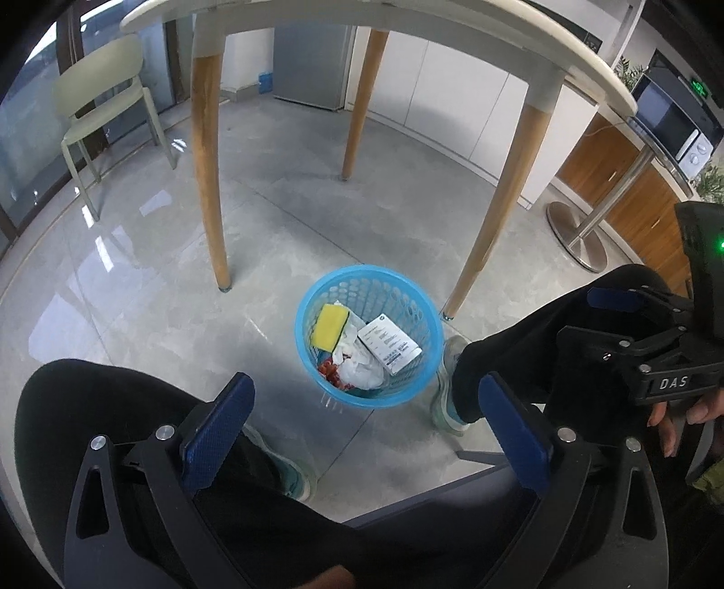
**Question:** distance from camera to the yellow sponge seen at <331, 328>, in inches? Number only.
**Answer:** 19.0

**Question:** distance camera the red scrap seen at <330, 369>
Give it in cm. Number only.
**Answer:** 51.0

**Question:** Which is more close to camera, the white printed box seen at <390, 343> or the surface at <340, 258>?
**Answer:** white printed box seen at <390, 343>

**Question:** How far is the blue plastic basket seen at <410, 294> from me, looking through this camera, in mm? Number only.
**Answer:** 506

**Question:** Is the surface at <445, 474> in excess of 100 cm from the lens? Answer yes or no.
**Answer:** no

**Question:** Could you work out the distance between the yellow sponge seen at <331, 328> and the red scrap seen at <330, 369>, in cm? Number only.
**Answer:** 8.6

